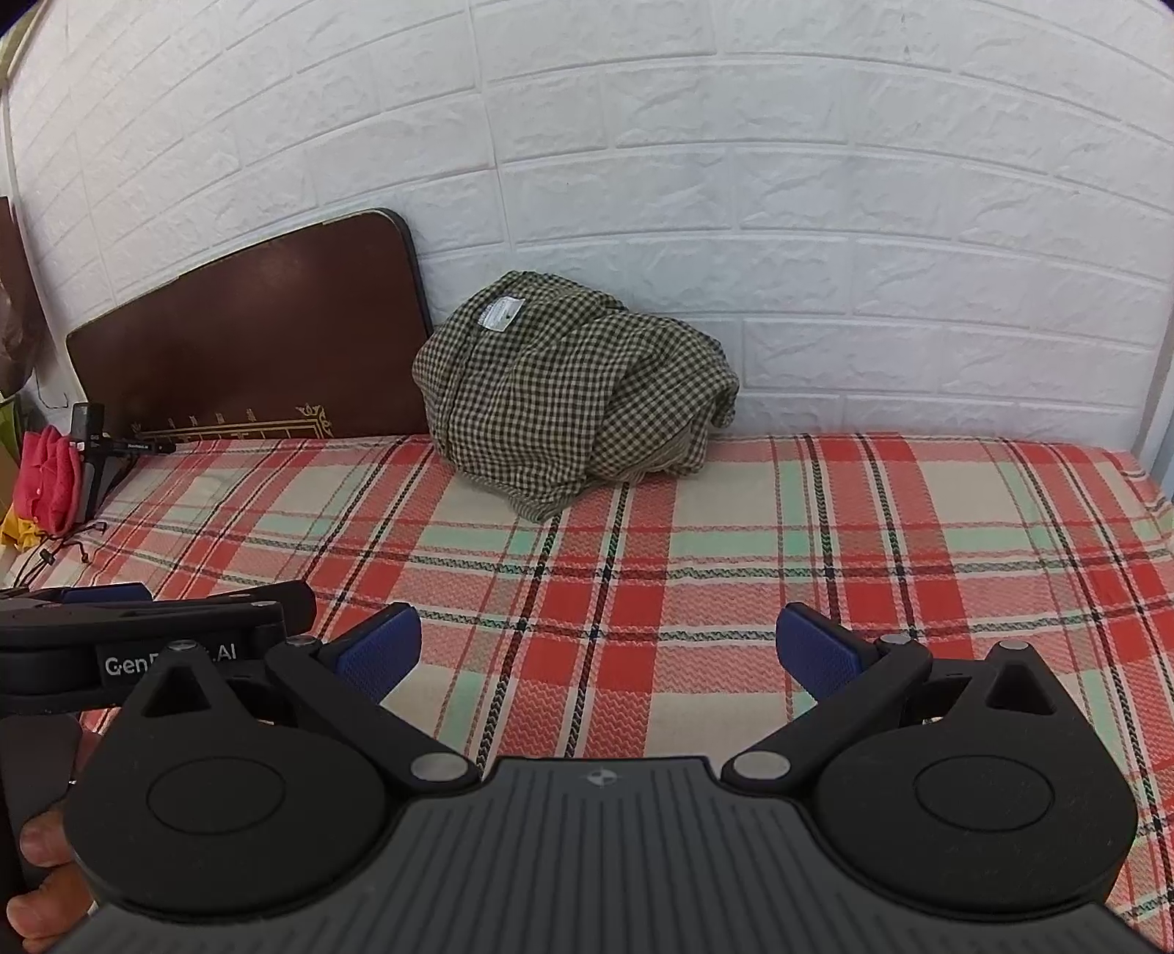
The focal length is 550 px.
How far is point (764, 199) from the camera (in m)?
0.40
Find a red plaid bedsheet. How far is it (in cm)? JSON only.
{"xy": [617, 627], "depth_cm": 34.5}
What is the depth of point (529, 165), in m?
0.41
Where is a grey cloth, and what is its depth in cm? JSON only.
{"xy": [585, 392], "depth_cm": 39.7}
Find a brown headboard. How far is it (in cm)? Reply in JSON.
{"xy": [299, 332], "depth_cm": 53.8}
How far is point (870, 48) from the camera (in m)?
0.29
